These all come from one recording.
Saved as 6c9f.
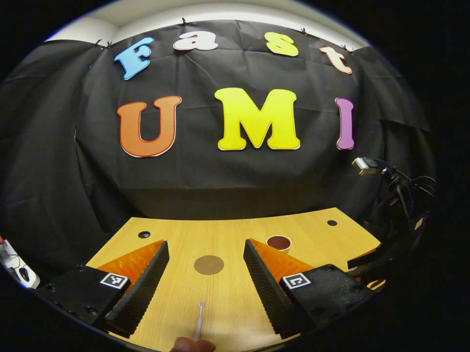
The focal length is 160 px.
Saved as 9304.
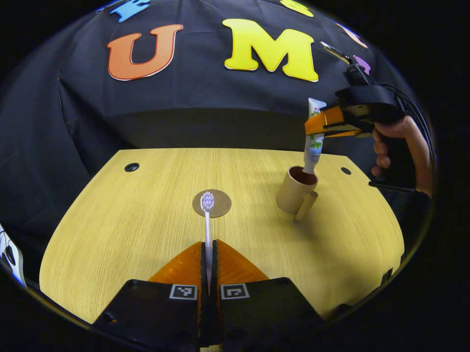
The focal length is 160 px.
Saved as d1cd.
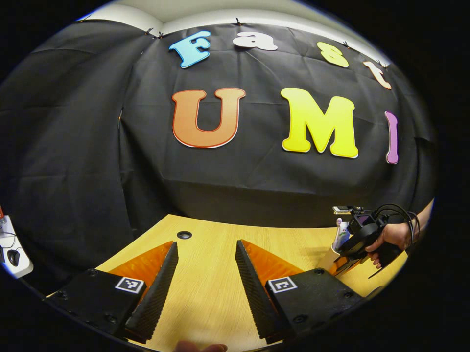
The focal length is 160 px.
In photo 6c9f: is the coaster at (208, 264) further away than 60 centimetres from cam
Nope.

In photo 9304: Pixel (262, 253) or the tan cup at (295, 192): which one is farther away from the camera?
The tan cup at (295, 192) is farther.

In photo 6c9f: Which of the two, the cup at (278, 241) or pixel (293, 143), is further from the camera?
pixel (293, 143)

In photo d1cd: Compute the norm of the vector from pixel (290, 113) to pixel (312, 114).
Close to 9.6 centimetres.

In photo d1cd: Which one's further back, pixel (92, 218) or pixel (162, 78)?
Pixel (162, 78).

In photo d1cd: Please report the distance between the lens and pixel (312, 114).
It's roughly 51.2 centimetres from the lens.

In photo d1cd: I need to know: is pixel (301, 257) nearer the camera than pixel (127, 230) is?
Yep.

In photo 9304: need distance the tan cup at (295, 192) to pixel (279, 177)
About 16.0 centimetres, straight-line.

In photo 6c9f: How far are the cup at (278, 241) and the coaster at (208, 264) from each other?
About 19.0 centimetres.

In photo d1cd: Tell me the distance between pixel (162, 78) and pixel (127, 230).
My estimate is 83.4 centimetres.

